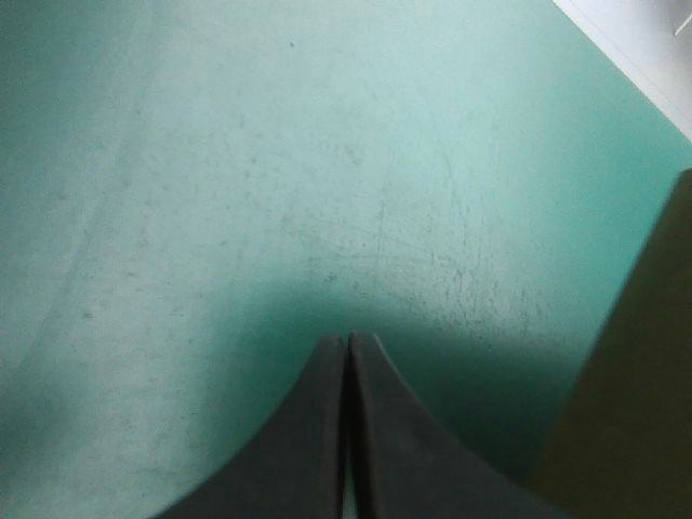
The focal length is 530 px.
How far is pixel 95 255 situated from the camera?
0.776 ft

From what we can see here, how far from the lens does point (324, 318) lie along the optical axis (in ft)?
0.985

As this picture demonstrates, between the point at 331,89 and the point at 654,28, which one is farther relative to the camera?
the point at 654,28

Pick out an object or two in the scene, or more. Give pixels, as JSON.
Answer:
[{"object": "box", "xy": [638, 410]}]

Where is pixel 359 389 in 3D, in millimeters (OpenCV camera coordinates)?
(3, 27, 91)

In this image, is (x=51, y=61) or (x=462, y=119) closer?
(x=51, y=61)

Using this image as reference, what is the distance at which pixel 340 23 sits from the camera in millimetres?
364

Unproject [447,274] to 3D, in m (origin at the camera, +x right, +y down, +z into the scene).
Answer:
(0.073, 0.028, 0.369)

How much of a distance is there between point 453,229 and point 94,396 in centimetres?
25.3

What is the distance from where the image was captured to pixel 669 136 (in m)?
0.665

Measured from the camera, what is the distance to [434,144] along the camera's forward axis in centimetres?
39.3

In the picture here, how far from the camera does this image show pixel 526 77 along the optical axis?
0.494 metres

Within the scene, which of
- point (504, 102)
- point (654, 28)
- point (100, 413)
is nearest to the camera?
point (100, 413)

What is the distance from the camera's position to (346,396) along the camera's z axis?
0.100m

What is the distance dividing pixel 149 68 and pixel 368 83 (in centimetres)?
15.0

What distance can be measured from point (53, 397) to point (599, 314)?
0.424 meters

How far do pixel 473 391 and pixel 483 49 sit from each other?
0.287m

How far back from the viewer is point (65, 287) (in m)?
0.227
